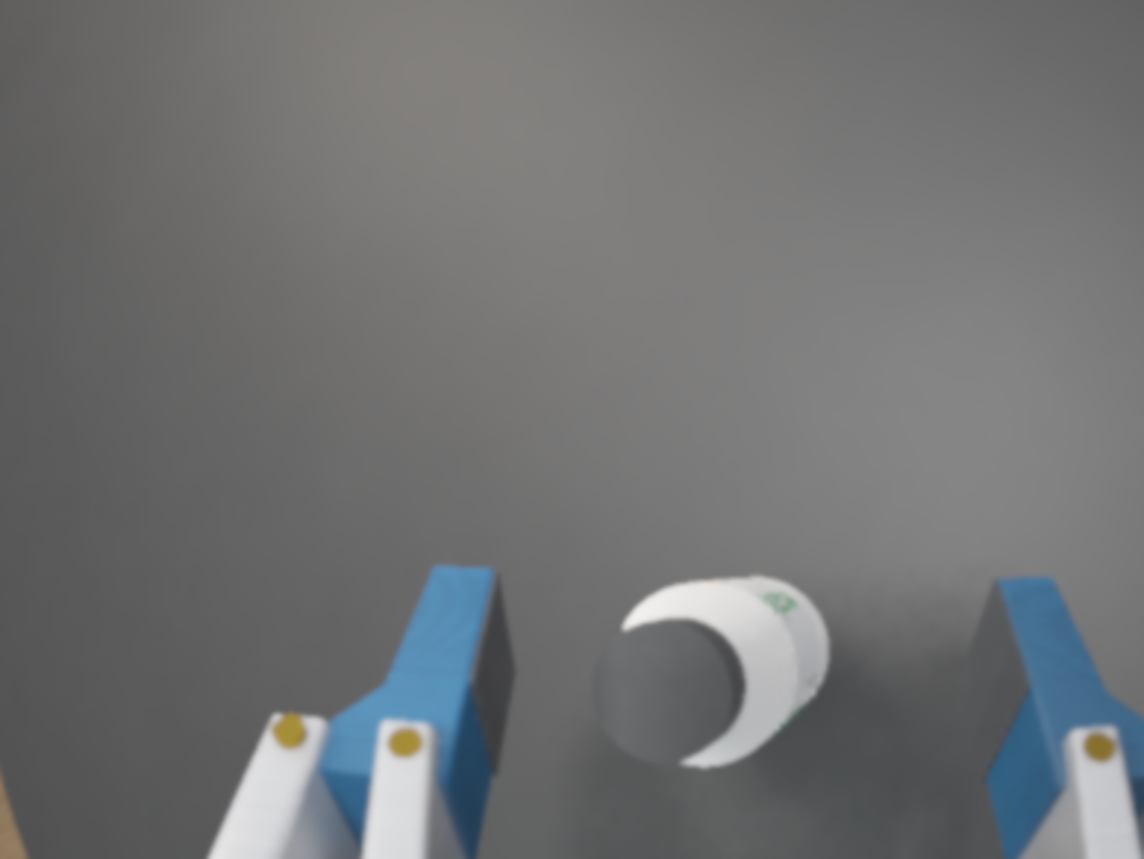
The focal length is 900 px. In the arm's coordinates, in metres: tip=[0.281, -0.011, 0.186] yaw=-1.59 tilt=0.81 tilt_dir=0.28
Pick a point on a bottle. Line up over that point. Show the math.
Bottle: pixel (710, 672)
Spot straight below the gripper: (849, 595)
Offset right in the image ≈ -0.017 m
Offset up in the image ≈ -0.012 m
Image right, in the arm's axes = (cos(yaw), sin(yaw)) = (cos(-1.59), sin(-1.59)) = (-0.019, -1.000)
Image up, in the arm's axes = (-sin(yaw), cos(yaw)) = (1.000, -0.019)
Move = offset right × image right + offset up × image up = -0.017 × (-0.019, -1.000) + (-0.012) × (1.000, -0.019) = (-0.012, 0.017) m
New position = tip + move = (0.281, -0.011) + (-0.012, 0.017) = (0.269, 0.006) m
Length of the move = √((-0.012)² + 0.017²) = 0.021 m
Lined up to begin with (within 0.02 m)? 0.021 ≥ 0.02, so no
